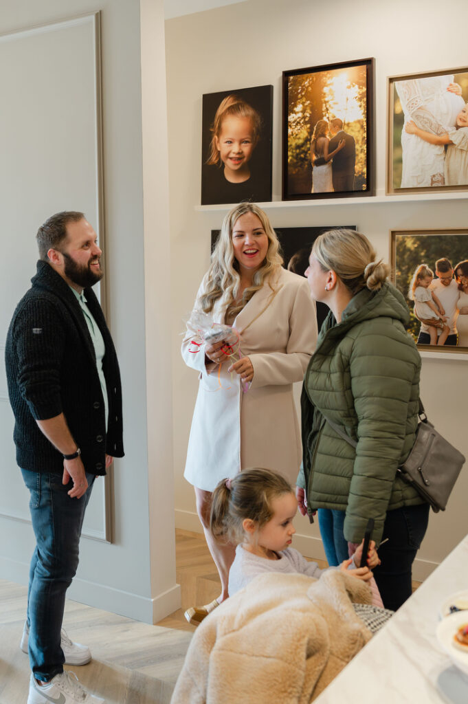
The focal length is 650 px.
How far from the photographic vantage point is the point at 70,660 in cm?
251

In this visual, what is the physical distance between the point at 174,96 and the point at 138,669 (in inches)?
118

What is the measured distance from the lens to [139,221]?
8.90 ft

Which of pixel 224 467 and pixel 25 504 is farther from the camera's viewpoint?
pixel 25 504

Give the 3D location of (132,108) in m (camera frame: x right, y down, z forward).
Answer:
(-0.42, -1.00, 2.69)

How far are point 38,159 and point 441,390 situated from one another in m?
2.17

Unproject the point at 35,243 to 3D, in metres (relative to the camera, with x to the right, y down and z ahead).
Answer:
(-0.91, -0.50, 2.99)

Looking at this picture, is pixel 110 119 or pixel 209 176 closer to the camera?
pixel 110 119

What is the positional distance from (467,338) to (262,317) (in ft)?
3.62

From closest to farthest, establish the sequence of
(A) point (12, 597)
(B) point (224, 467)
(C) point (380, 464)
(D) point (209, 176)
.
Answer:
(C) point (380, 464) < (B) point (224, 467) < (A) point (12, 597) < (D) point (209, 176)

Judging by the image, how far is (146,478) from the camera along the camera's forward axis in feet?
9.16

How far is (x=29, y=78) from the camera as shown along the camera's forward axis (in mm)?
2945

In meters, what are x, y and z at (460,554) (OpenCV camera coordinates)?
(0.47, 0.42, 1.35)

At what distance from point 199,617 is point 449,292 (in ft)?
6.03

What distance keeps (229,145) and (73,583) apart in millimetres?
2404

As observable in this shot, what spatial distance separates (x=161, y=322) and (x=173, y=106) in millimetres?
1614

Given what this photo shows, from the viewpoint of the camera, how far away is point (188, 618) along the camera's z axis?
277 centimetres

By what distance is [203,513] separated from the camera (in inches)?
104

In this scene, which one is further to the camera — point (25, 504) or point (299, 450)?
point (25, 504)

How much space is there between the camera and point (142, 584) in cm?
285

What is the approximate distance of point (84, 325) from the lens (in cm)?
219

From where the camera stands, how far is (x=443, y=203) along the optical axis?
3.03 metres

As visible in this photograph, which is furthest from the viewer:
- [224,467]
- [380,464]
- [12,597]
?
[12,597]
